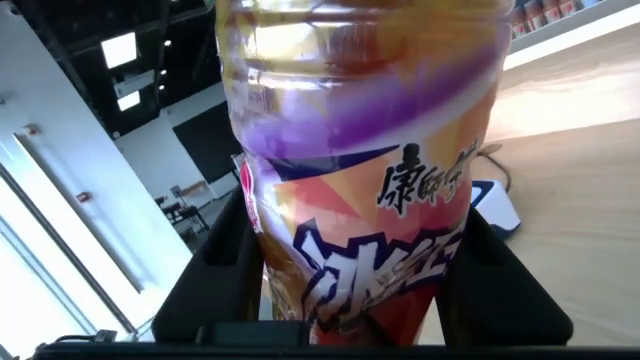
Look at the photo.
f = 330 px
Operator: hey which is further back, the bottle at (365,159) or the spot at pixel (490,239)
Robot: spot at pixel (490,239)
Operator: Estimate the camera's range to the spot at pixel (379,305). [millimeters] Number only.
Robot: 81
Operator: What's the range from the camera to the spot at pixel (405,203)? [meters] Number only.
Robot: 0.068
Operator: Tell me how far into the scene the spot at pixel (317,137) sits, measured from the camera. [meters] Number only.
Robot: 0.062
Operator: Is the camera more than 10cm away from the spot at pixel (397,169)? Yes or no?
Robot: no
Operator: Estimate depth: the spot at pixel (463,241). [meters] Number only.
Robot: 0.089
